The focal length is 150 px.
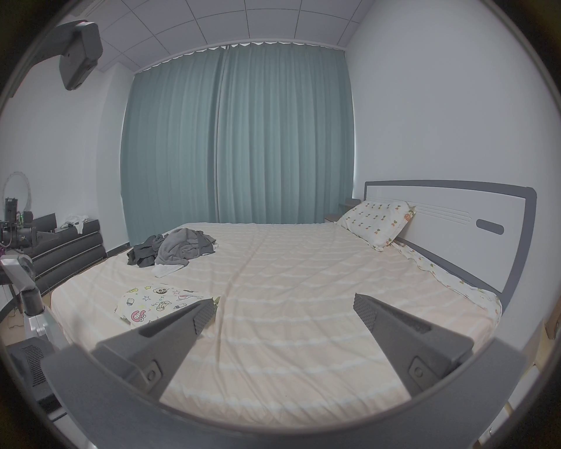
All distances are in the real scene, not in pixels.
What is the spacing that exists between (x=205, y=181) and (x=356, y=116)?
2.015m

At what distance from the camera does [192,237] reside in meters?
0.795

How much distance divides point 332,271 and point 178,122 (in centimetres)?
231.7

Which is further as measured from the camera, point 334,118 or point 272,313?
point 334,118

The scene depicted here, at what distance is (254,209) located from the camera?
179.2 cm

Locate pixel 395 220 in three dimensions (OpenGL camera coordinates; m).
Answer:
(0.764, 0.035, -0.846)

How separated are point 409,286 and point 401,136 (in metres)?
1.094

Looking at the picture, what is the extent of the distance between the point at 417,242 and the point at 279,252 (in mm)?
909

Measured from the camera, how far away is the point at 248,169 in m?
1.677

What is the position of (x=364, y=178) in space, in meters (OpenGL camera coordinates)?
(0.934, 0.525, -1.490)

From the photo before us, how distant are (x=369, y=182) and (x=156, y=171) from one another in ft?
8.472

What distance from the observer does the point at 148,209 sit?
1.708 m

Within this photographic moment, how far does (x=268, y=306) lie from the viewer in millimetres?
424

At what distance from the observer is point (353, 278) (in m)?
0.556

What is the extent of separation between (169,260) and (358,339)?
0.785m

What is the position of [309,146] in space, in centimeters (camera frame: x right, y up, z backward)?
(35.2, 94.0, -163.8)

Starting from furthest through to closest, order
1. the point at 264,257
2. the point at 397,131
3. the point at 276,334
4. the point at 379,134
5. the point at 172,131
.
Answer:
1. the point at 172,131
2. the point at 379,134
3. the point at 397,131
4. the point at 264,257
5. the point at 276,334

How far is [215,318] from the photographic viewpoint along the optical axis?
0.347 meters

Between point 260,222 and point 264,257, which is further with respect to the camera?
point 260,222

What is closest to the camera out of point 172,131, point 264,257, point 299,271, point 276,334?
point 276,334

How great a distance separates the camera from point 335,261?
0.718m

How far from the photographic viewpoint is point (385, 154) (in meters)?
1.092

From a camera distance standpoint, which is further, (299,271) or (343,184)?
(343,184)
